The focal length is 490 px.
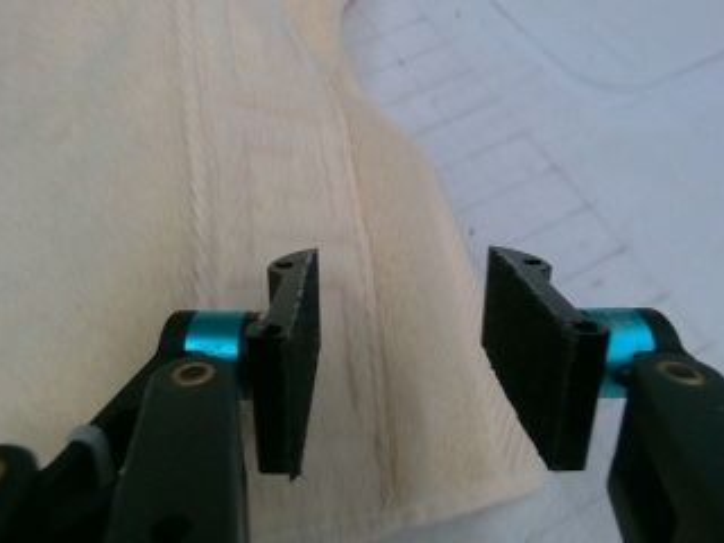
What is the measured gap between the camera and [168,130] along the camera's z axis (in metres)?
0.14

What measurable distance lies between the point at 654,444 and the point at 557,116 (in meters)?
0.16

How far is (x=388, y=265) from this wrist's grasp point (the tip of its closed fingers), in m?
0.02

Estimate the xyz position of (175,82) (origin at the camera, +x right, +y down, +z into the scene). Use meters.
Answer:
(-0.059, -0.059, 0.153)

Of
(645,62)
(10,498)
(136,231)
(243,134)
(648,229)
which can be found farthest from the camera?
(645,62)

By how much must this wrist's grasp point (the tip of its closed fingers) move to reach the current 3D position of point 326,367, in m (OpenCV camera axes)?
(-0.015, 0.016, 0.004)

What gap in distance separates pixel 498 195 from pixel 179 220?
11.1cm

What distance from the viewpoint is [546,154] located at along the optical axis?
7.33 inches

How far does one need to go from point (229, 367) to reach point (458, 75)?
17.7 centimetres

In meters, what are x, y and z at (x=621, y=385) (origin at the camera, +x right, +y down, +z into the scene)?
(0.039, 0.017, 0.075)

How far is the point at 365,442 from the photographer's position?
10.7 cm

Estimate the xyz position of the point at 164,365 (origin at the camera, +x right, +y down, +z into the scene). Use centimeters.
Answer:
(-2.9, 1.4, 7.1)

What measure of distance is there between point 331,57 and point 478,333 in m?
0.12

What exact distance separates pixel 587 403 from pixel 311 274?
0.05 m

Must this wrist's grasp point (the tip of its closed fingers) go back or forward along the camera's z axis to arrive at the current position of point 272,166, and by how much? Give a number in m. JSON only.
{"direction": "forward", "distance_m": 0.030}

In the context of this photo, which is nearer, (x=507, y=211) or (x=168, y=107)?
(x=168, y=107)

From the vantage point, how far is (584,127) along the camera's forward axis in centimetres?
19.1

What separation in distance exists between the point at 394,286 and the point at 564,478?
72mm

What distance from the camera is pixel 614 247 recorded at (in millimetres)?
168

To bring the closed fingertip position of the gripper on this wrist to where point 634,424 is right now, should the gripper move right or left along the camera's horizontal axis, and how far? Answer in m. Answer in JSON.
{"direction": "right", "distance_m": 0.030}

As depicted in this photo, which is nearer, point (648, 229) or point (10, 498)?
point (10, 498)

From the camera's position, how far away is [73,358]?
111 millimetres

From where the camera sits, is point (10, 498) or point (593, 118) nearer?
point (10, 498)

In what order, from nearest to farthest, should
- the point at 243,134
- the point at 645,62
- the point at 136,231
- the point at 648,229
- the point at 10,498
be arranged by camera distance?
the point at 10,498
the point at 136,231
the point at 243,134
the point at 648,229
the point at 645,62

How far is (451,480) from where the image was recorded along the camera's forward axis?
0.10m

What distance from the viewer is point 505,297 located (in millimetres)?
92

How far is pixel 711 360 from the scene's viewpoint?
150 mm
